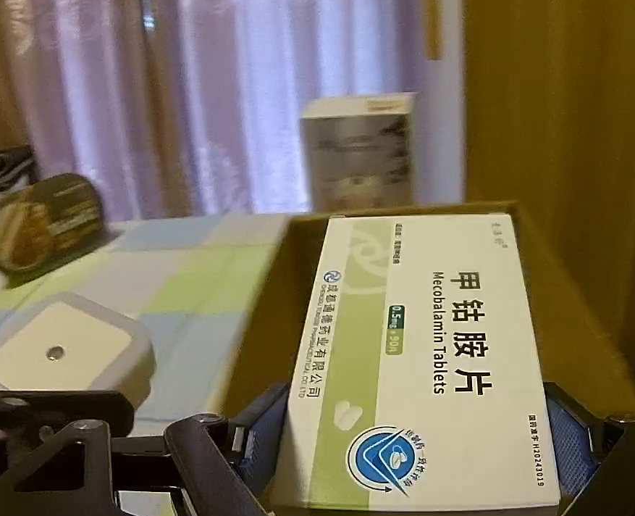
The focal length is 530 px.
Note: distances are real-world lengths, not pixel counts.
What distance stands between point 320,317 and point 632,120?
76.9 centimetres

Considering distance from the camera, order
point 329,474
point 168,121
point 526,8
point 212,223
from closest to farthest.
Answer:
1. point 329,474
2. point 526,8
3. point 212,223
4. point 168,121

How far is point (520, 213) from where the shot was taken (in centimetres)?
45.1

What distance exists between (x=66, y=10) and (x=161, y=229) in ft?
3.843

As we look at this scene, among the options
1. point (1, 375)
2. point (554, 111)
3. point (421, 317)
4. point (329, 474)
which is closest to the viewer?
point (329, 474)

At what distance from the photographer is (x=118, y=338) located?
0.199 metres

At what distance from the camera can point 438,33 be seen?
101.9 centimetres

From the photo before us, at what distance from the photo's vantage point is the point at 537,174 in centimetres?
77.1

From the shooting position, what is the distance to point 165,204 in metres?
1.758

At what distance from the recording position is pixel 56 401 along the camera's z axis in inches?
5.91

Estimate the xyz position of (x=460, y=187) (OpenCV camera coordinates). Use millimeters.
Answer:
(221, -111, 821)

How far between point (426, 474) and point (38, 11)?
1.969 metres

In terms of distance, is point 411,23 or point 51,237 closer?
point 51,237

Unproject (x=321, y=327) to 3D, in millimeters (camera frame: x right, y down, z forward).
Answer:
(1, 19, 150)

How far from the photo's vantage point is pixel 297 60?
154.3 cm

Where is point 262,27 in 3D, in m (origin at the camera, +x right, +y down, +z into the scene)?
(-0.185, -0.686, 1.528)

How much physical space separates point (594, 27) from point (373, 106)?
357mm

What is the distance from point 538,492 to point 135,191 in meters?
1.809

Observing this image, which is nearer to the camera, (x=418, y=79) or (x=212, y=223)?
(x=212, y=223)

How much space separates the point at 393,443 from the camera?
117 mm

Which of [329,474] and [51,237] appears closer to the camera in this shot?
[329,474]

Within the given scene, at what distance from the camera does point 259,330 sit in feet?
1.201

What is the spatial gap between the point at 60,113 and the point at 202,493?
1915mm
